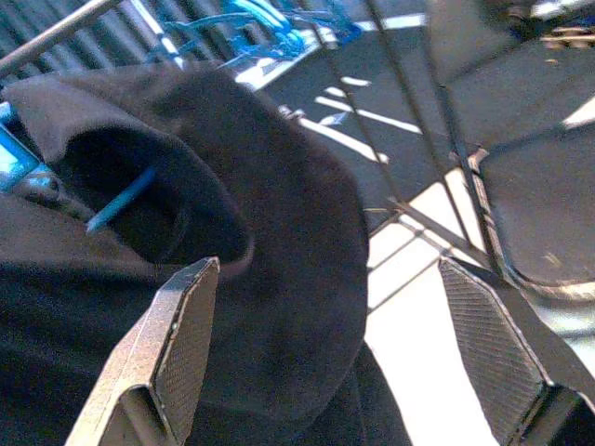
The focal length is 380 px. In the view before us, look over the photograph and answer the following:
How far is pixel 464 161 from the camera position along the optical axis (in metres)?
0.863

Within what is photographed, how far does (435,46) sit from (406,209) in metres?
0.694

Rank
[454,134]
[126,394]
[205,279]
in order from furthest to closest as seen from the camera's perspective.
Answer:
1. [454,134]
2. [205,279]
3. [126,394]

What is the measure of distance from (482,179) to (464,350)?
32.26 inches

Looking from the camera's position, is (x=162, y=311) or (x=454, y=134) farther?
(x=454, y=134)

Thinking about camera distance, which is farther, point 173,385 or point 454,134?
point 454,134

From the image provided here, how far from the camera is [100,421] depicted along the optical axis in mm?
61

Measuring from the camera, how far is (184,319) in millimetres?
81

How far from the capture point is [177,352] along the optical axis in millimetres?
76

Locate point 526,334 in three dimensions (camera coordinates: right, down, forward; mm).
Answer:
(45, 23, 75)

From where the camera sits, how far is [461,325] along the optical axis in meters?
0.099

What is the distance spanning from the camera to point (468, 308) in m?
0.096

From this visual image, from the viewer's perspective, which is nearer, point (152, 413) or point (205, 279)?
point (152, 413)

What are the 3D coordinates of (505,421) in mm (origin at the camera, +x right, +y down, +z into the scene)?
(41, 40, 76)

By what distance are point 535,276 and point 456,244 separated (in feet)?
1.603

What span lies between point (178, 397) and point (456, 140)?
3.020 ft

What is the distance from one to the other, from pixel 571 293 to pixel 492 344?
23.18 inches

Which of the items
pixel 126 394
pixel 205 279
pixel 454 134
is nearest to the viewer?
pixel 126 394

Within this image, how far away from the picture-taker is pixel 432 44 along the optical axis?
662mm

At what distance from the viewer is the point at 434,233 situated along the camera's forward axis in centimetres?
114.9

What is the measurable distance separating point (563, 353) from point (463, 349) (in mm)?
27

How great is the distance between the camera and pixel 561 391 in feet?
0.216

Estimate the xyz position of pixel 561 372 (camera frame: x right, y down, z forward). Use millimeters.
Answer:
(47, 27, 68)
